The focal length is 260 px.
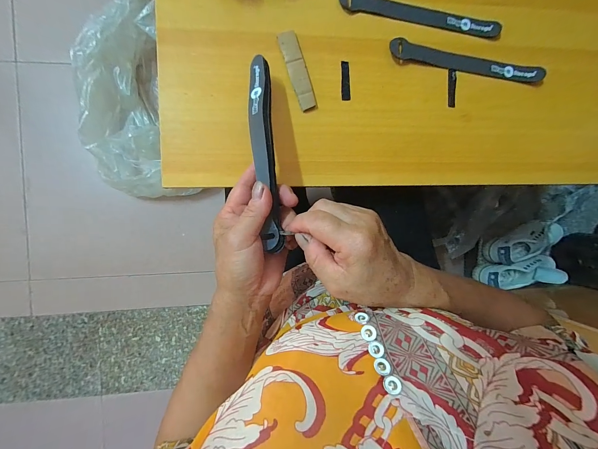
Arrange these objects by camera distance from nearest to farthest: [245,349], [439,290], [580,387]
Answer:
[580,387] → [439,290] → [245,349]

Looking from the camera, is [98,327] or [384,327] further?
[98,327]

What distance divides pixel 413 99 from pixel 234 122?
0.703 feet

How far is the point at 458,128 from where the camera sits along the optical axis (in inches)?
12.65

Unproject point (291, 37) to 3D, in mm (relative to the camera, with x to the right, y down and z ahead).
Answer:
(-8, -209, 293)

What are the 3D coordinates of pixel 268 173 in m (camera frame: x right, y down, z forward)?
(-0.029, -0.048, 0.246)

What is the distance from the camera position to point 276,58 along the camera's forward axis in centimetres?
29.8

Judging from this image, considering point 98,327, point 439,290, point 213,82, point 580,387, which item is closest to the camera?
point 580,387

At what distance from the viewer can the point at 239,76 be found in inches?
11.66

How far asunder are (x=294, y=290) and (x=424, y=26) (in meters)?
0.351

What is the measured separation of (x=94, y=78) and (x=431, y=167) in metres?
0.816

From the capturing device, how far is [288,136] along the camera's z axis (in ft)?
0.994

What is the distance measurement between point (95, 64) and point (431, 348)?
904mm

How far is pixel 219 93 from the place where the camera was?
0.295m

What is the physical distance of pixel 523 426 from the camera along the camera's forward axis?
155 mm

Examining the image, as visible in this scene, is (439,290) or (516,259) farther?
(516,259)

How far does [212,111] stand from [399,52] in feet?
0.748

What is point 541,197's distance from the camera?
81.6 centimetres

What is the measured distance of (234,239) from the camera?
0.718 ft

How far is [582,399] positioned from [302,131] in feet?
1.028

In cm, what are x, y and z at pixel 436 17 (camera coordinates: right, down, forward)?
(16.5, -24.8, 31.4)

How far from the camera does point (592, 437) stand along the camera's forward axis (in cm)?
15.1

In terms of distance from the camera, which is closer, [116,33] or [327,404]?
[327,404]
